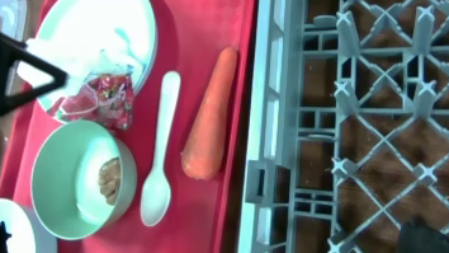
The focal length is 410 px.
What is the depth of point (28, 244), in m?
0.421
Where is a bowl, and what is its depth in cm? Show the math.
Location: (72, 209)
Opposite edges: (45, 226), (114, 139)
Apparent size = sqrt((114 - 45)**2 + (226 - 139)**2) = 111 px
True size ~ 11.2 cm
Distance from the camera = focal length * true size / apparent size = 410 * 11.2 / 111 = 41.4 cm
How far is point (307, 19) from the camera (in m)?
0.388
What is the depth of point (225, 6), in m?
0.440
